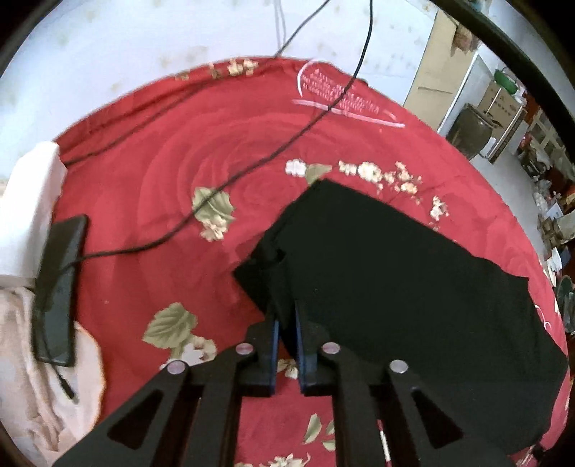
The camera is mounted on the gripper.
**Question:** how about the surface at <318, 101>, is it farther than 10 cm from the camera
True or false?
**Answer:** true

**Question:** Work out how far the surface at <362, 221> is from the camera's viewpoint.
**Answer:** ~18.2 cm

**Question:** Distance to the surface at <257, 131> exceeds distance to the surface at <221, 273> by how much?
**Answer:** ~7.1 cm

**Question:** depth check: the surface at <358, 197> vs the surface at <374, 110>, which is farther
**Answer:** the surface at <374, 110>

